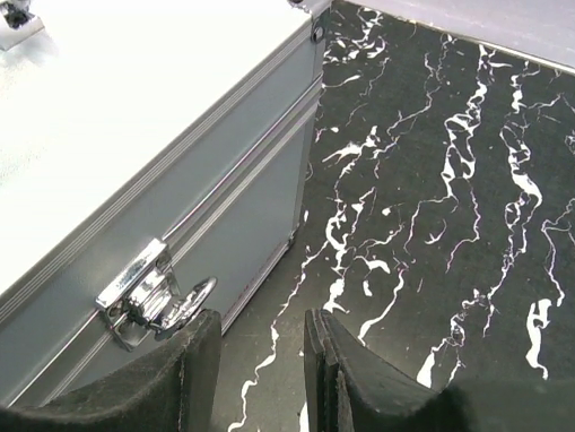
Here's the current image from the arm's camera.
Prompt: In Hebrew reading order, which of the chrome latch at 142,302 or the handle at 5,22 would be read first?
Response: the chrome latch

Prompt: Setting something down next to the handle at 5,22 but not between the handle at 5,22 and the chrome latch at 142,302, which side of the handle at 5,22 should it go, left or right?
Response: left

